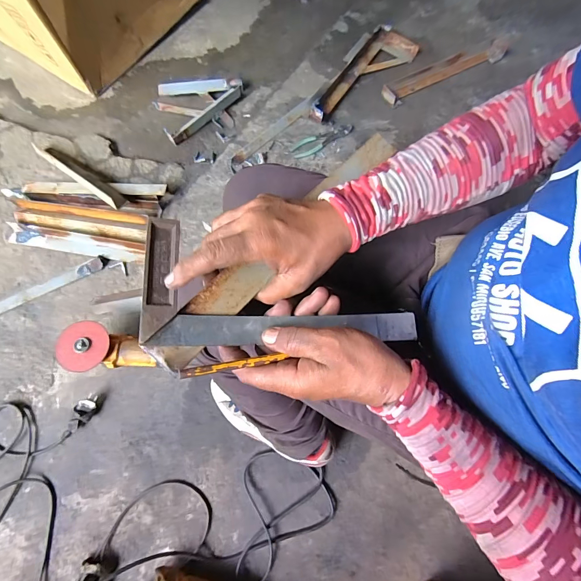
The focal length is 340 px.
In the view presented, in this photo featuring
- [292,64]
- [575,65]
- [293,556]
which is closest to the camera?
[575,65]

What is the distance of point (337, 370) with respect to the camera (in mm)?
260

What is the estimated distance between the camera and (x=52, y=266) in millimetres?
844

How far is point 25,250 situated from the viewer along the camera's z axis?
864 millimetres

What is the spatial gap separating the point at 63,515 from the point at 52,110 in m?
1.124

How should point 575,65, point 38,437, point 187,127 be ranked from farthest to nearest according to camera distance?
point 187,127
point 38,437
point 575,65

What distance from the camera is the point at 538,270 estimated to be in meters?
0.236

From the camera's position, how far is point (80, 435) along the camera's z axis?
71.3 centimetres

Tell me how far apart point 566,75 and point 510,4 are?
4.497 feet

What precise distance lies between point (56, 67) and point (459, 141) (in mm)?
1247

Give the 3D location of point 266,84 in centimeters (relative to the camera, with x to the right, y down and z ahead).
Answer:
(-7.7, -65.2, 107.7)

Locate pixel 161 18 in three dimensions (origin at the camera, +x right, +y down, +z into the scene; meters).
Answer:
(-0.425, -0.894, 1.117)

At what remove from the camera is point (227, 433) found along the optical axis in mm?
721

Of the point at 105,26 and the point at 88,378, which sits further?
the point at 105,26

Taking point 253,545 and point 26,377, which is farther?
point 26,377

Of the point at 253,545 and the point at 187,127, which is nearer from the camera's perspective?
the point at 253,545

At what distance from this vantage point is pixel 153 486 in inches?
26.99

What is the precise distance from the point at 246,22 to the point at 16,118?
0.819 metres

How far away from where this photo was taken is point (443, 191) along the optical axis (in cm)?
31.0

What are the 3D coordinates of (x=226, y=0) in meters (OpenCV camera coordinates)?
(-0.227, -1.025, 1.201)

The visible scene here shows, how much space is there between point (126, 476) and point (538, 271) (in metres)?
0.785

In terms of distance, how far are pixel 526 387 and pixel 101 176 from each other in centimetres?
105.0

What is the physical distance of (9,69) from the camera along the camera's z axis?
1144 mm
